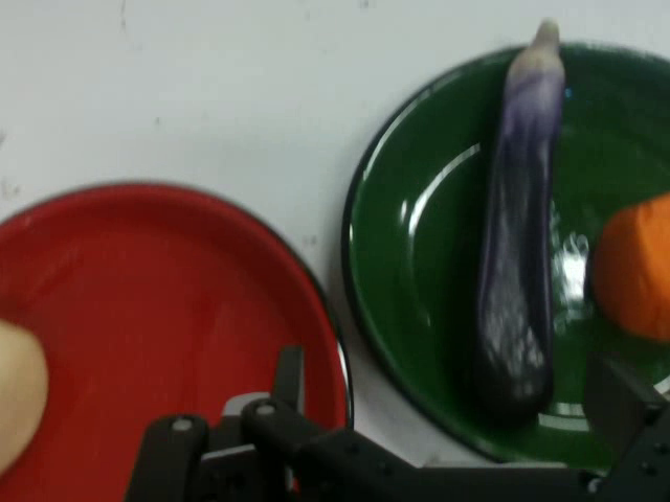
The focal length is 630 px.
depth of the point at [629, 98]
[cm]
Answer: 34.1 centimetres
Which is farther out, the point at [138, 275] or the point at [499, 459]?
Answer: the point at [138, 275]
Could you estimate how far the point at [114, 341] is from the camera? [cm]
Answer: 34.1 centimetres
